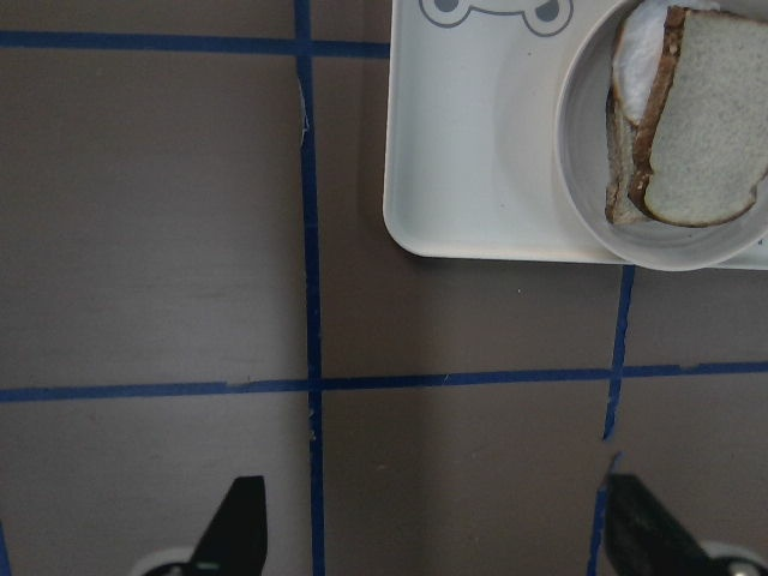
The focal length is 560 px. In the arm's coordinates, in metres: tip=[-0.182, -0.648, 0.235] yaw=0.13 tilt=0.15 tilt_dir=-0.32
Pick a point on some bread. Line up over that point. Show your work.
Bread: pixel (697, 167)
Spot straight below the gripper: (358, 308)
Error right in the image ≈ 0.224 m
Error up in the image ≈ 0.095 m
Image right, in the arm's axes = (cos(yaw), sin(yaw)) = (cos(0.13), sin(0.13)) = (0.992, 0.130)
Image up, in the arm's axes = (-sin(yaw), cos(yaw)) = (-0.130, 0.992)
Move = error right × image right + error up × image up = 0.224 × (0.992, 0.130) + 0.095 × (-0.130, 0.992) = (0.210, 0.123) m
Goal = tip + move = (-0.182, -0.648) + (0.210, 0.123) = (0.028, -0.525) m
Length of the move = √(0.210² + 0.123²) = 0.243 m
Lined up to begin with (within 0.02 m)? 0.243 ≥ 0.02, so no
